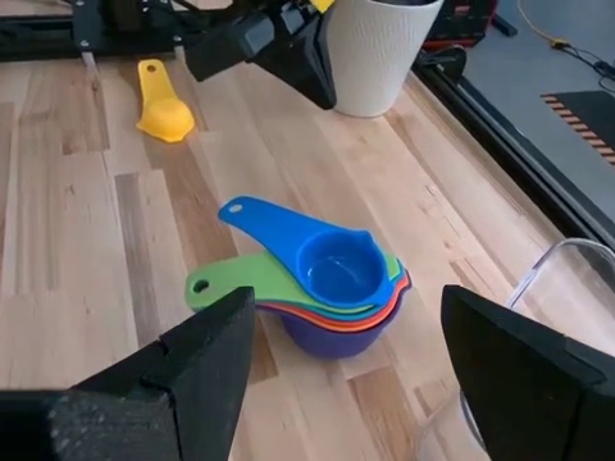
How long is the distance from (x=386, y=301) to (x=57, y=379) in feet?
0.732

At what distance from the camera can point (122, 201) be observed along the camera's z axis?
377 millimetres

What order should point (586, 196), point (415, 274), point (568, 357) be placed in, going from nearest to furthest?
point (568, 357) → point (415, 274) → point (586, 196)

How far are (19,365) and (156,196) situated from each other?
0.172 meters

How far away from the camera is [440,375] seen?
0.309 meters

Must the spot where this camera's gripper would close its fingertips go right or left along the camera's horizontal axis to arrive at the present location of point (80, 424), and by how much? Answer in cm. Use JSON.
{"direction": "left", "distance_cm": 3.4}

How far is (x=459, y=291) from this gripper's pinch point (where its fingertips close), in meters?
0.026

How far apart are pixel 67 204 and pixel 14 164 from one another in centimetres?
7.7

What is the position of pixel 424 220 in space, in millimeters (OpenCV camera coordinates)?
(116, -10, 408)

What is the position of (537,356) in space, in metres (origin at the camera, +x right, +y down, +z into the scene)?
(0.038, 0.021, 0.067)

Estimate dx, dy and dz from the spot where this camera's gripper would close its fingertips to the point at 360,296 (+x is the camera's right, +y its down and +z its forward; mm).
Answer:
(24, 26, 172)

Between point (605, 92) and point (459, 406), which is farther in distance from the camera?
point (605, 92)

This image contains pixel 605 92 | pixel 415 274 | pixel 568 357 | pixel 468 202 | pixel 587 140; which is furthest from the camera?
pixel 605 92

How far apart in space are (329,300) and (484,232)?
8.22 inches

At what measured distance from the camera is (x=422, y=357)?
31.6 cm

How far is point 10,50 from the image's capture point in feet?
1.572

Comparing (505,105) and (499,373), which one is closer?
(499,373)

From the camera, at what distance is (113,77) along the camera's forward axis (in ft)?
1.623

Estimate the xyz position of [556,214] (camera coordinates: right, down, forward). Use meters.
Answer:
(0.259, -0.017, 0.425)

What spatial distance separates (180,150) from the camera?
0.429m

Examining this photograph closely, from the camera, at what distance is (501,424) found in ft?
0.257

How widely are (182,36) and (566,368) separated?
0.581 m

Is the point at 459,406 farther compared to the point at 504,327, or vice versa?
the point at 459,406

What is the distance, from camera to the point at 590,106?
2.326m

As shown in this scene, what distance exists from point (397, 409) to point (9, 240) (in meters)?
0.330

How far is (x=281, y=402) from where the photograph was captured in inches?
11.15

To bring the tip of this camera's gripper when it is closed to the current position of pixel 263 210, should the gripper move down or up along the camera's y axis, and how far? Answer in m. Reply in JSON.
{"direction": "up", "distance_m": 0.033}
